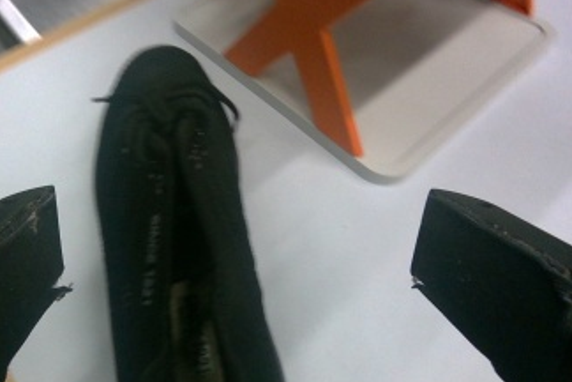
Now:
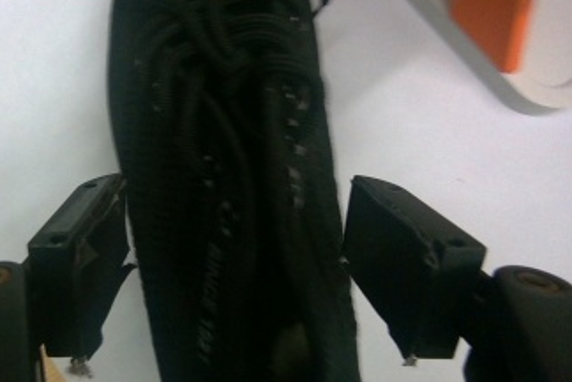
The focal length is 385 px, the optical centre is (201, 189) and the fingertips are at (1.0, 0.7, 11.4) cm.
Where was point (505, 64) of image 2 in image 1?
[353, 150]
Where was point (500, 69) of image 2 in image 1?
[352, 155]
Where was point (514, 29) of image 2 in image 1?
[348, 127]
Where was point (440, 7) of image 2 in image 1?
[310, 124]
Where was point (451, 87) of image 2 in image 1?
[327, 170]
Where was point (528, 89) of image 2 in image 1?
[375, 166]
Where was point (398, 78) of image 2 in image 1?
[292, 167]
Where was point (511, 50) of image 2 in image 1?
[352, 141]
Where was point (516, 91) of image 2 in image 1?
[367, 168]
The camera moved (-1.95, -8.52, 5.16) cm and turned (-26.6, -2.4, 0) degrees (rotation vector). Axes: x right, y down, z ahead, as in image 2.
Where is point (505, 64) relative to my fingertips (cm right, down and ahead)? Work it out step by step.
Same point in image 1: (353, 150)
Lens distortion: small
Corrected for the turn = (353, 150) rotated by (26.6, 2.4, 0) degrees = (402, -58)
Parallax in y = -58 - 64 = -122 px
Pixels from centre = -58 - 189 = -247 px
Depth = (focal length × move down - pixels from centre × move ahead) / parallax = (385 × (-8.52) - (-247) × 5.16) / (-122) = (-3280.2 - (-1274.52)) / (-122) = -2005.68 / (-122) = 16.4 cm
Right of the camera ≈ 13.1 cm
Down from the camera ≈ -5.4 cm
From the fingertips = (right, down, depth) - fingertips = (13.1, -5.4, 16.4) - (1.0, 0.7, 11.4) = (12.1, -6.1, 5.0) cm
Would closing now pinch that exact spot? no
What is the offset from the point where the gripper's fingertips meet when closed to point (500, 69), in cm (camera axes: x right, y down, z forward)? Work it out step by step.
Same point in image 1: (352, 155)
Lens distortion: small
Corrected for the turn = (352, 155) rotated by (26.6, 2.4, 0) degrees = (399, -51)
Parallax in y = -51 - 69 = -120 px
Pixels from centre = -51 - 189 = -240 px
Depth = (focal length × move down - pixels from centre × move ahead) / parallax = (385 × (-8.52) - (-240) × 5.16) / (-120) = (-3280.2 - (-1238.4)) / (-120) = -2041.8 / (-120) = 17.0 cm
Right of the camera ≈ 13.4 cm
Down from the camera ≈ -5.4 cm
From the fingertips = (right, down, depth) - fingertips = (13.4, -5.4, 17.0) - (1.0, 0.7, 11.4) = (12.4, -6.1, 5.6) cm
Would closing now pinch that exact spot? no
